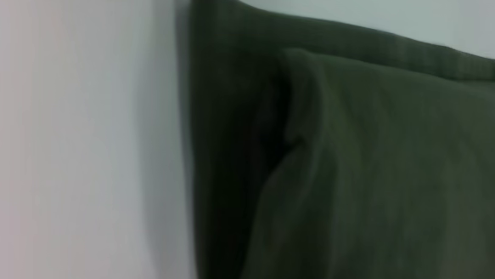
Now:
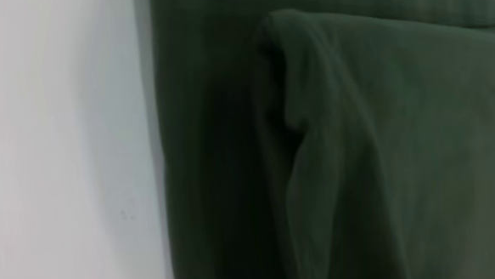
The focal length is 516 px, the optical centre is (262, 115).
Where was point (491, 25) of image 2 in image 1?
[459, 79]
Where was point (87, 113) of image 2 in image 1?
[135, 122]
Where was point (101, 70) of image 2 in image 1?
[147, 87]
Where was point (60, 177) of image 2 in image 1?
[110, 174]
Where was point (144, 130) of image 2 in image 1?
[177, 141]
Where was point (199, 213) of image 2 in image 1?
[218, 217]
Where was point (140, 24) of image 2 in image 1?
[179, 52]
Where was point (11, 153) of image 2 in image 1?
[74, 150]
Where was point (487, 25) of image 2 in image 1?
[456, 79]
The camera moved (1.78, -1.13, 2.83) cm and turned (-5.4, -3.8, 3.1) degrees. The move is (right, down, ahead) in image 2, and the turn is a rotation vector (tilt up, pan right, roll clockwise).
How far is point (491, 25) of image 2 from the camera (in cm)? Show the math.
Same point in image 1: (459, 79)
Lens distortion: small
Without the rotation = (459, 79) rotated by (5.4, 3.8, -3.1) degrees = (498, 16)
Parallax in y = 16 - 25 = -9 px, too small to triangulate
Depth ≈ 28.8 cm
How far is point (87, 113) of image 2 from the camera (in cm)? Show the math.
Same point in image 1: (135, 122)
Lens distortion: small
Without the rotation = (135, 122) rotated by (5.4, 3.8, -3.1) degrees = (170, 79)
Parallax in x = 170 - 87 = 83 px
Pixels from centre = 170 - 262 = -92 px
Depth = (focal length · move right - pixels from centre · move ahead) / parallax = (516 · 1.78 - (-92) · 2.83) / 83 = (918.48 - (-260.36)) / 83 = 1178.84 / 83 = 14.2 cm
